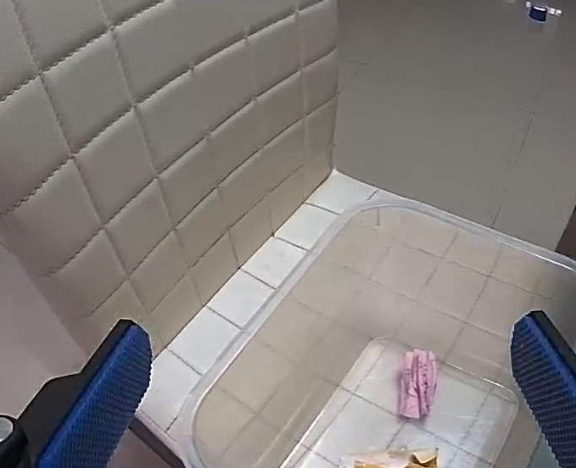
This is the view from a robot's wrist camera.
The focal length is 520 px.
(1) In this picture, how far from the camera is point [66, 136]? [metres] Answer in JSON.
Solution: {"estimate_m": 0.317}
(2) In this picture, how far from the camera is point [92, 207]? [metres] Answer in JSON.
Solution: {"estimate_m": 0.359}
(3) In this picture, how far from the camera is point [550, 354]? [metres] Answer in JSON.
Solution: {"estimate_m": 0.092}
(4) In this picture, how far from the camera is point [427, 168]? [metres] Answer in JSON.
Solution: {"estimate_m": 1.332}
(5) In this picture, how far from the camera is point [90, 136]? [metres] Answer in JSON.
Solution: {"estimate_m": 0.335}
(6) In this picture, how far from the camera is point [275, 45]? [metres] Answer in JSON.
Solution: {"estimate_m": 0.455}
